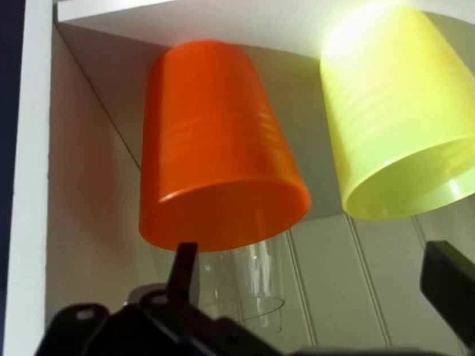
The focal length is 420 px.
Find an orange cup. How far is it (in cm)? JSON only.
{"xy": [217, 125], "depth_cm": 16.7}
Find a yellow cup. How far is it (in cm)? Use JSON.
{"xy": [411, 107], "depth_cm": 16.8}
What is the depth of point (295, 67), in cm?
22.6
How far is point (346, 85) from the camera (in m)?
0.193
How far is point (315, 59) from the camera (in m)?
0.224
